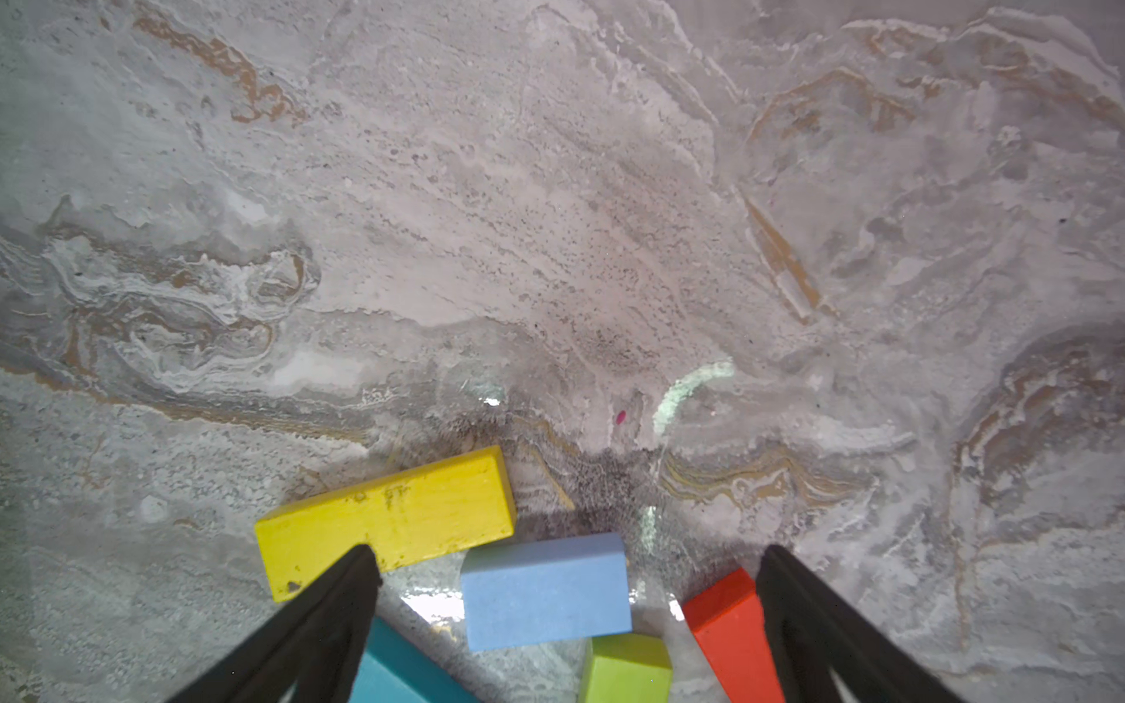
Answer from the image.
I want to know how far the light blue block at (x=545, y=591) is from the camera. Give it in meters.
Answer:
Approx. 0.143 m
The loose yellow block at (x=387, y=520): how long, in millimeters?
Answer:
Approx. 91 mm
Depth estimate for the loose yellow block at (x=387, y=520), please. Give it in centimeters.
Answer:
Approx. 14.1 cm
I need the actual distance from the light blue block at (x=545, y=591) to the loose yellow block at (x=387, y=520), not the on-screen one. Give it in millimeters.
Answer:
Approx. 62 mm
